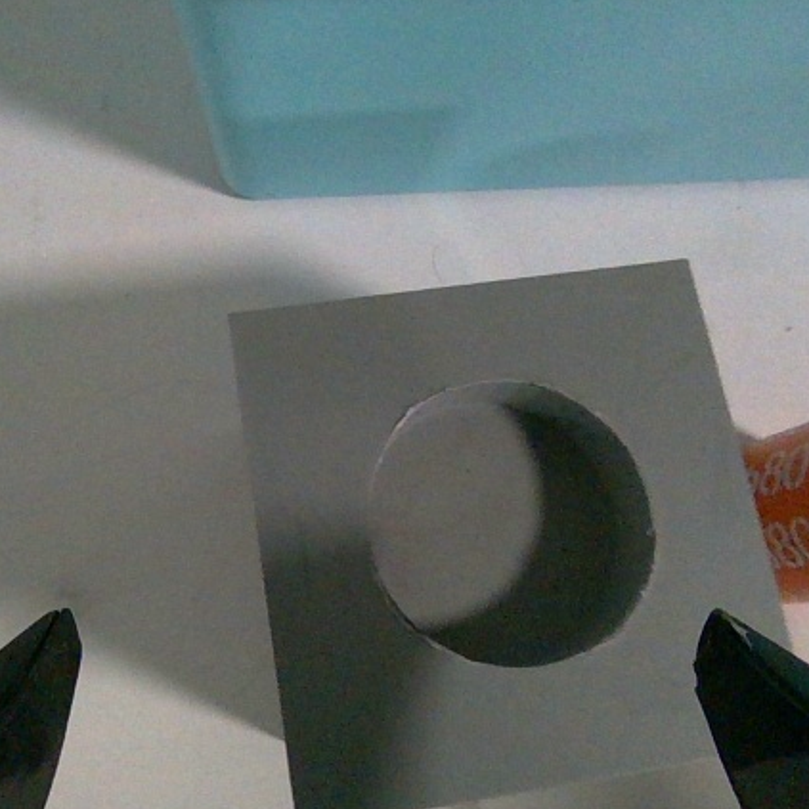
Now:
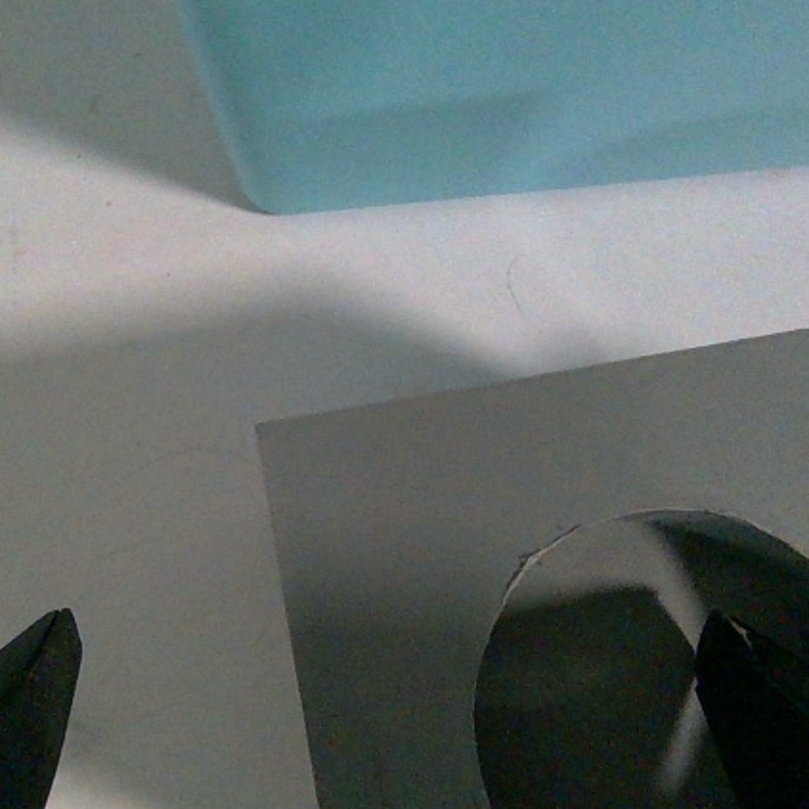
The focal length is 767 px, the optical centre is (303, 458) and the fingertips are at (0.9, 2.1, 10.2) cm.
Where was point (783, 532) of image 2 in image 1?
[578, 398]
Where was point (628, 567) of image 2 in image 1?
[486, 435]
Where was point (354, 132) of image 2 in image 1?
[312, 132]
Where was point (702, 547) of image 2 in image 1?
[536, 424]
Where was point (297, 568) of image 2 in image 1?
[253, 406]
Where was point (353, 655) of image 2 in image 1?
[290, 460]
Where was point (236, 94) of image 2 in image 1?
[220, 97]
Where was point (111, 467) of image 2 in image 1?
[110, 391]
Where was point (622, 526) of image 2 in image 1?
[482, 406]
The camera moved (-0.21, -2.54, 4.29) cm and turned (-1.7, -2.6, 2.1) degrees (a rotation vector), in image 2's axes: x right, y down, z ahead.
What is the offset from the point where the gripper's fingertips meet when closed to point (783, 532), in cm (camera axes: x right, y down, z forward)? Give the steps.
Same point in image 1: (578, 398)
Lens distortion: small
With the camera's turn undone = (578, 398) rotated by (1.7, 2.6, -2.1) degrees = (616, 363)
Disparity in y = 363 − 532 = -169 px
Pixels from centre = 363 − 458 = -95 px
Depth = (focal length × move down − pixels from centre × move ahead) ÷ disparity = (767 × (-2.54) − (-95) × 4.29) ÷ (-169) = (-1948.18 − (-407.55)) ÷ (-169) = -1540.63 ÷ (-169) = 9.1 cm
Right of the camera = (x − centre x) × depth ÷ focal length = (783 − 303) × 9.1 ÷ 767 = 5.7 cm
Down from the camera = (y − centre y) × depth ÷ focal length = (532 − 458) × 9.1 ÷ 767 = 0.9 cm
From the fingertips = (right, down, depth) − fingertips = (5.7, 0.9, 9.1) − (0.9, 2.1, 10.2) = (4.8, -1.2, -1.1) cm
Between the fingers? maybe
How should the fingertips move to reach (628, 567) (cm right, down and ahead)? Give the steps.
Same point in image 1: (486, 435)
Lens distortion: small
With the camera's turn undone = (486, 435) rotated by (1.7, 2.6, -2.1) degrees = (522, 404)
Disparity in y = 404 − 567 = -163 px
Pixels from centre = 404 − 458 = -54 px
Depth = (focal length × move down − pixels from centre × move ahead) ÷ disparity = (767 × (-2.54) − (-54) × 4.29) ÷ (-163) = (-1948.18 − (-231.66)) ÷ (-163) = -1716.52 ÷ (-163) = 10.5 cm
Right of the camera = (x − centre x) × depth ÷ focal length = (628 − 303) × 10.5 ÷ 767 = 4.4 cm
Down from the camera = (y − centre y) × depth ÷ focal length = (567 − 458) × 10.5 ÷ 767 = 1.5 cm
From the fingertips = (right, down, depth) − fingertips = (4.4, 1.5, 10.5) − (0.9, 2.1, 10.2) = (3.5, -0.6, 0.3) cm
Between the fingers? maybe
